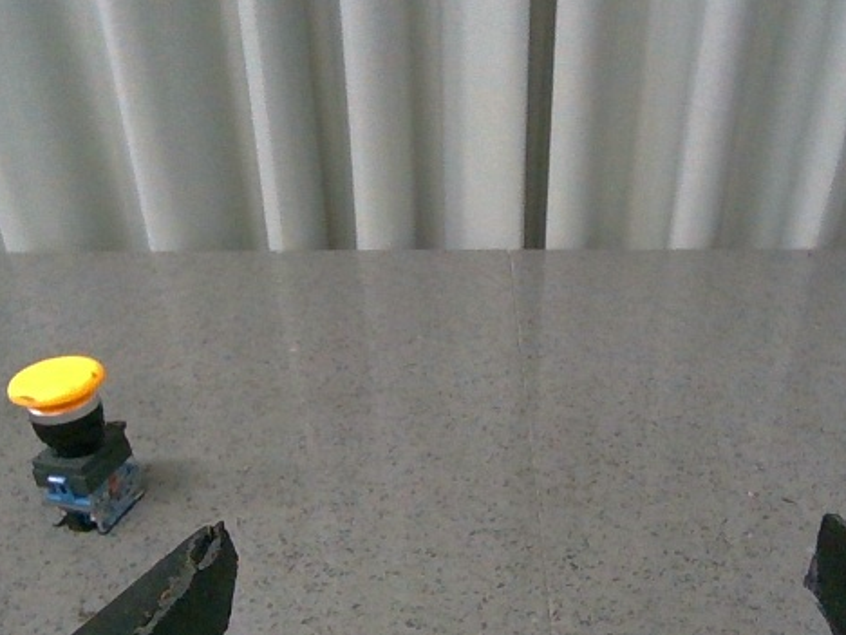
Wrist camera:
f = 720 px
from the fingertips, is the yellow cap @ x=53, y=386 under 40 cm away
A: No
B: Yes
B
